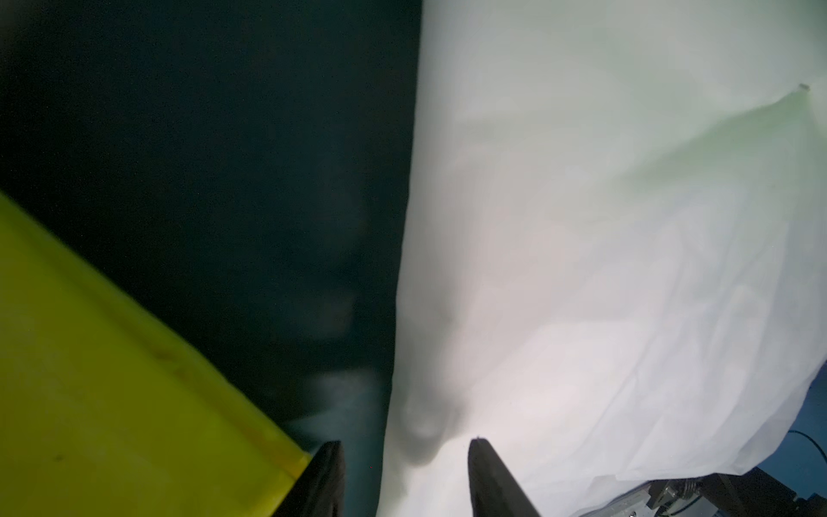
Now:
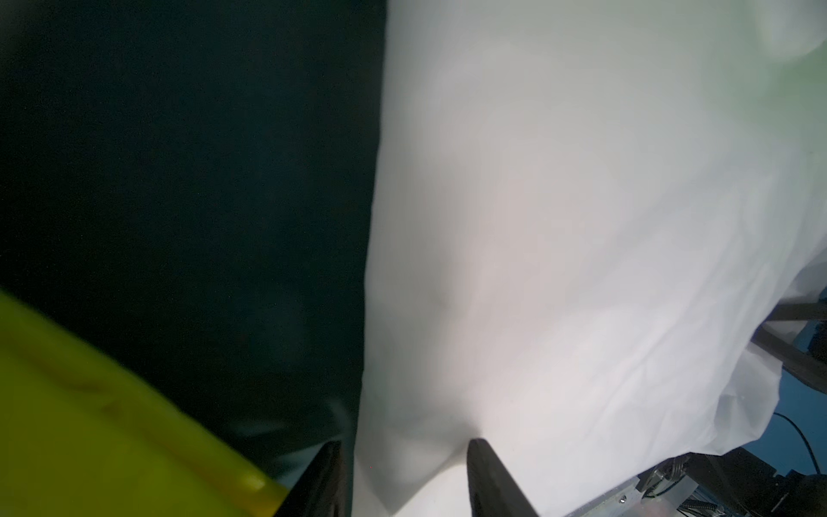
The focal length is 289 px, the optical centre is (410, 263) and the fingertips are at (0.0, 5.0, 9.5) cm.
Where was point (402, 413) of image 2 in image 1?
[417, 404]
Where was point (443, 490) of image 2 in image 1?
[452, 478]
